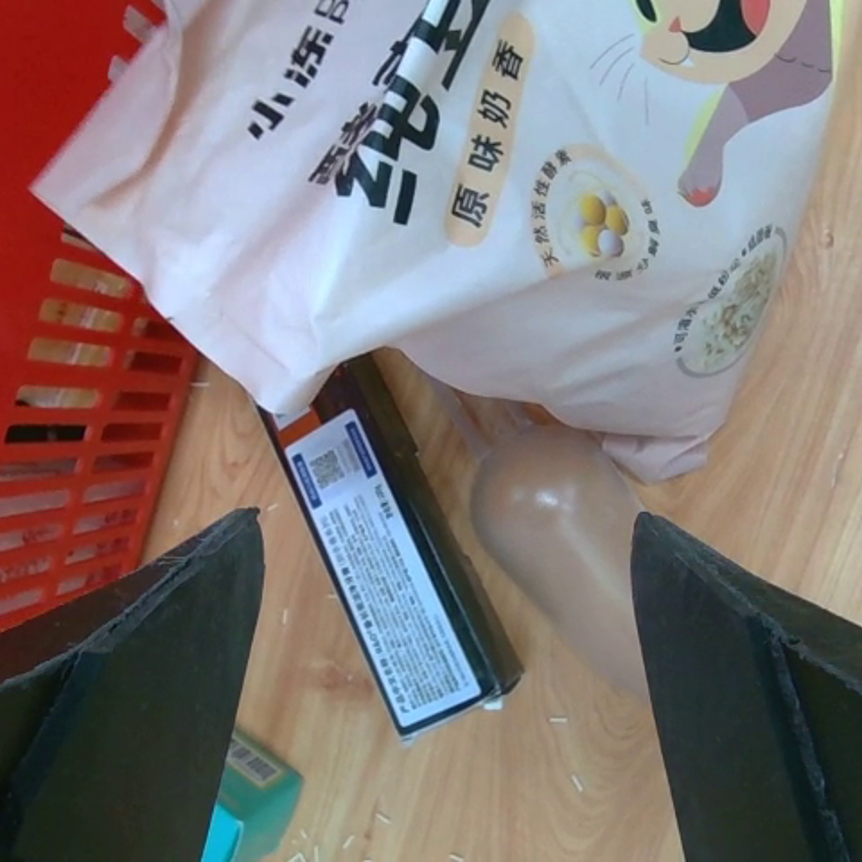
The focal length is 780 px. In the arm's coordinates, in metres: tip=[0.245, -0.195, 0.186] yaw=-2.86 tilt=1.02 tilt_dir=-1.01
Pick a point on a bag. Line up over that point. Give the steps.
Bag: pixel (487, 187)
Where the gripper would land: (609, 513)
Offset right in the image ~ 0.001 m
Offset up in the image ~ 0.074 m
Image right, in the arm's axes = (cos(yaw), sin(yaw)) = (cos(-2.86), sin(-2.86)) = (-0.961, -0.278)
Image up, in the arm's axes = (-sin(yaw), cos(yaw)) = (0.278, -0.961)
Move = offset right * image right + offset up * image up = 0.001 * (-0.961, -0.278) + 0.074 * (0.278, -0.961) = (0.020, -0.071) m
Goal = tip + move = (0.245, -0.195) + (0.020, -0.071) = (0.265, -0.266) m
Distance to move = sqrt(0.020**2 + (-0.071)**2) = 0.074 m
Lined up before the move (within 0.02 m)? 0.074 >= 0.02, so no
